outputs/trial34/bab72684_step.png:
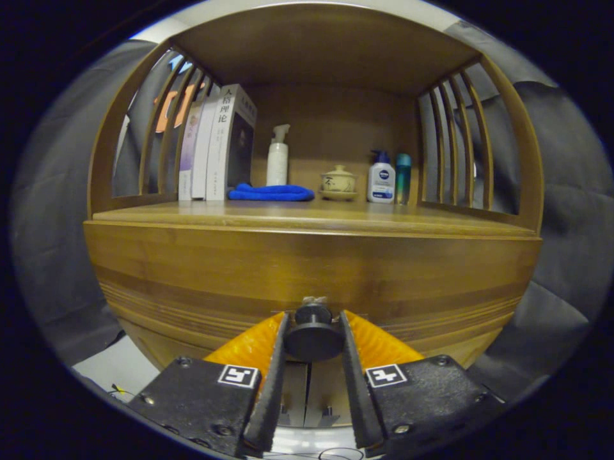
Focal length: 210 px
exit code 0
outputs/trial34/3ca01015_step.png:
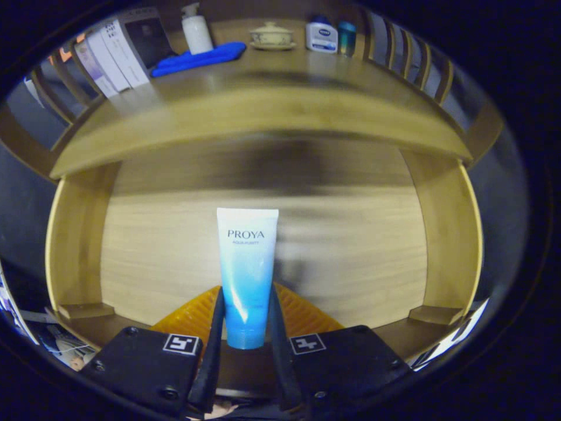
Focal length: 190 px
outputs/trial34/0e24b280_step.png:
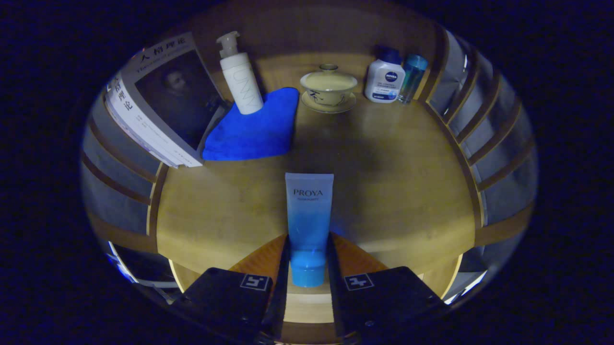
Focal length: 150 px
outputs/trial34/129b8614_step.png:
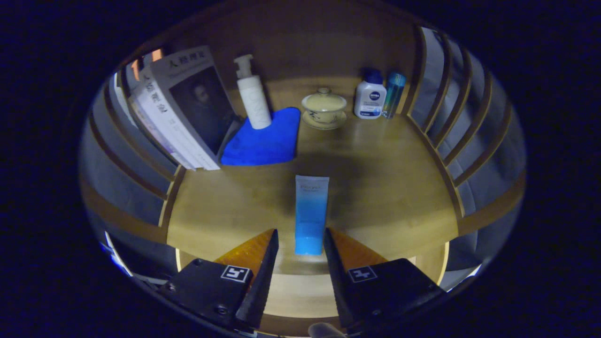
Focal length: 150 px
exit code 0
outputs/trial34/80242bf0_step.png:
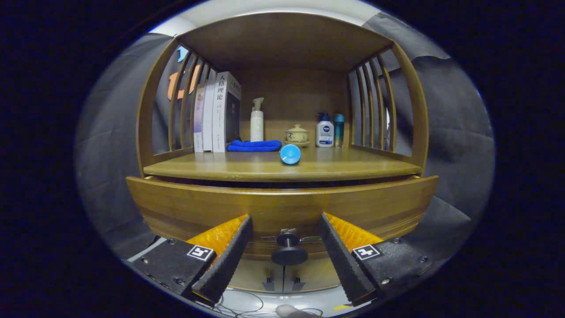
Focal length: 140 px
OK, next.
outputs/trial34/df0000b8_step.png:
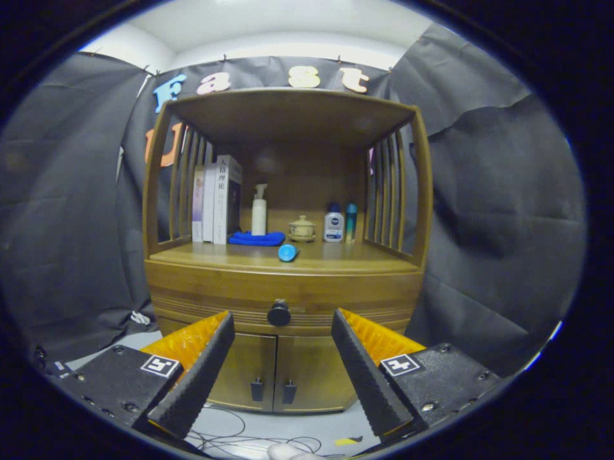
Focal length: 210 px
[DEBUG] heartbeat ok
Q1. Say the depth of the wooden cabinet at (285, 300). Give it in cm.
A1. 33.8 cm

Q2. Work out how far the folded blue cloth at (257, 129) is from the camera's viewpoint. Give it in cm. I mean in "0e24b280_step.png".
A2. 22.4 cm

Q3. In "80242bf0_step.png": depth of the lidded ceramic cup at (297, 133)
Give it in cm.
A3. 45.0 cm

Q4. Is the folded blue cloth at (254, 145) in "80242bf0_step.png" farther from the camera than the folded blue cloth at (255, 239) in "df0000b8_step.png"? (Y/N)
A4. N

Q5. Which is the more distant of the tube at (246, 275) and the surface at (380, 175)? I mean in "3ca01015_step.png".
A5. The surface at (380, 175)

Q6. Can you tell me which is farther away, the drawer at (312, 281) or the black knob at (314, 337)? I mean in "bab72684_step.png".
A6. The drawer

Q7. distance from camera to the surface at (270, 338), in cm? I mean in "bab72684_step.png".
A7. 11.0 cm

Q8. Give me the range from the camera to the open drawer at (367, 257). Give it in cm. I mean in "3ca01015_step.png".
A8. 18.8 cm

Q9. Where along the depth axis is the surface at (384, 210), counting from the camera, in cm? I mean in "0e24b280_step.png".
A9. 15.9 cm

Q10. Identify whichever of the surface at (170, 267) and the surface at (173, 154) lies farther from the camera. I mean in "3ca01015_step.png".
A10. The surface at (173, 154)

